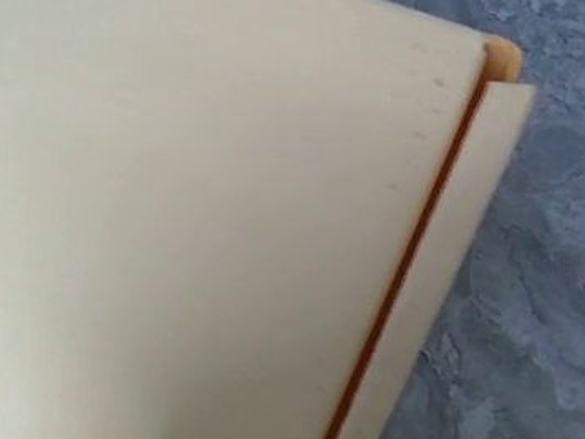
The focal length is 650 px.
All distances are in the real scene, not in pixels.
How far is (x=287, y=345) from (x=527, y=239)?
5.5 cm

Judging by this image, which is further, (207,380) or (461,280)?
(461,280)

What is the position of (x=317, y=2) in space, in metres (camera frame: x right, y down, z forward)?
(0.003, -0.030, 0.091)

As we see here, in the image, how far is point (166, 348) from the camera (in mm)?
94

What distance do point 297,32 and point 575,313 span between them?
71mm

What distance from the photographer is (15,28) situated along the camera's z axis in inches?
4.13

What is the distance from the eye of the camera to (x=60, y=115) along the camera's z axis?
0.102 m

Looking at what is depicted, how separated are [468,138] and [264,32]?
32mm

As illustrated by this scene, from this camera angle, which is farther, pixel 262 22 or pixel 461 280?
pixel 461 280

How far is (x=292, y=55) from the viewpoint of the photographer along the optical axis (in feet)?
0.299

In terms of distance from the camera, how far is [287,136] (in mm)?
91

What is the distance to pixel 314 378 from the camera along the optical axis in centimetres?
8.7

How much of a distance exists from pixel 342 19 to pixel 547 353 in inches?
2.80

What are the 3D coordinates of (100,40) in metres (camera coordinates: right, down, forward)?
(-0.029, -0.027, 0.100)

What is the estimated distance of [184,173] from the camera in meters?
0.095

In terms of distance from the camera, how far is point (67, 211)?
10.0 cm

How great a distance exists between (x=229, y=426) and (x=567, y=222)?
0.071 m

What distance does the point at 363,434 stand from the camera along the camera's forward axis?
3.38 inches

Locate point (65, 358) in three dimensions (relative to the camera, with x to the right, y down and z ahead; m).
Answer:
(-0.035, 0.022, 0.099)

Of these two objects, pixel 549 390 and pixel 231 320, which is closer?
pixel 231 320
